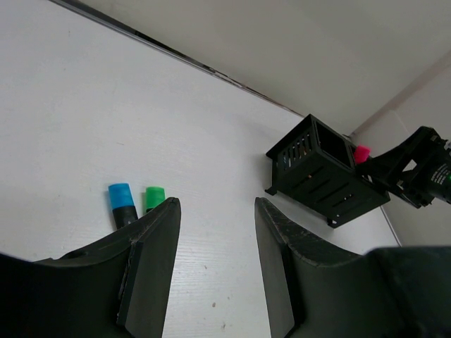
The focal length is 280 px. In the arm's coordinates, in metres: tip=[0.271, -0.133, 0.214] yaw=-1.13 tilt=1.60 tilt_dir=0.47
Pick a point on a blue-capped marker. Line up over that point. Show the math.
Blue-capped marker: pixel (122, 205)
Spot straight below the gripper: (114, 301)
Error right in the image ≈ -0.022 m (as if seen from straight overhead; perspective puts the point's pixel right of the landing spot)
Error up in the image ≈ 0.100 m
Image right, in the arm's axes = (cos(yaw), sin(yaw)) = (cos(-1.13), sin(-1.13)) = (0.427, -0.904)
Image up, in the arm's axes = (-sin(yaw), cos(yaw)) = (0.904, 0.427)
Move = error right · image right + error up · image up = -0.022 · (0.427, -0.904) + 0.100 · (0.904, 0.427) = (0.081, 0.063) m
New position = tip + move = (0.271, -0.133) + (0.081, 0.063) = (0.352, -0.070) m
Length of the move = √(0.081² + 0.063²) = 0.103 m
Already lined up (within 0.02 m)? 0.103 ≥ 0.02, so no
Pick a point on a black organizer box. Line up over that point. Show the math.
Black organizer box: pixel (313, 165)
Spot straight below the gripper: (114, 301)
Error right in the image ≈ 0.238 m
Error up in the image ≈ 0.224 m
Image right, in the arm's axes = (cos(yaw), sin(yaw)) = (cos(-1.13), sin(-1.13)) = (0.427, -0.904)
Image up, in the arm's axes = (-sin(yaw), cos(yaw)) = (0.904, 0.427)
Move = error right · image right + error up · image up = 0.238 · (0.427, -0.904) + 0.224 · (0.904, 0.427) = (0.304, -0.120) m
New position = tip + move = (0.271, -0.133) + (0.304, -0.120) = (0.575, -0.253) m
Length of the move = √(0.304² + (-0.120)²) = 0.327 m
Already lined up (within 0.02 m)? 0.327 ≥ 0.02, so no
